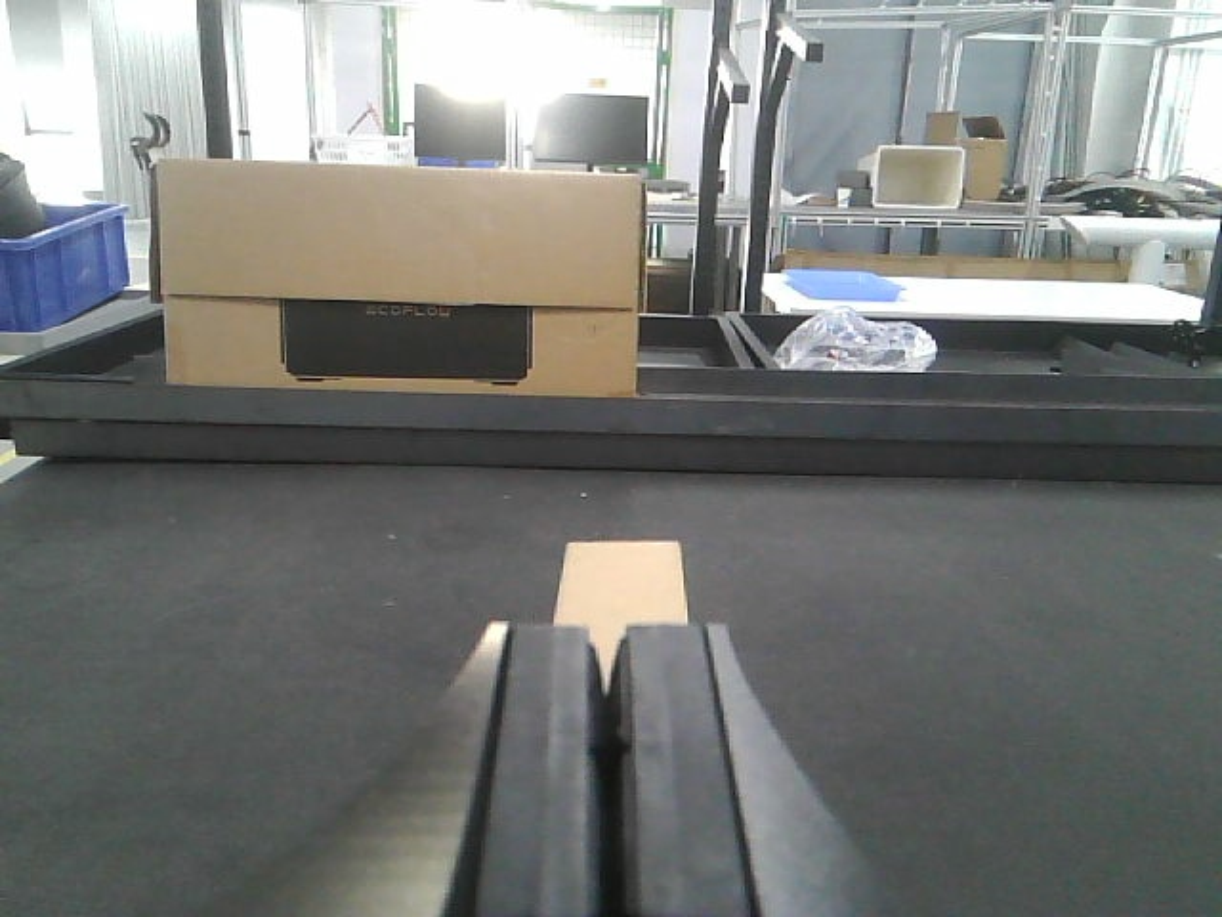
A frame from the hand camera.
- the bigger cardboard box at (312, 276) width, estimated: 219 mm
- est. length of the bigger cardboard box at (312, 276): 467 mm
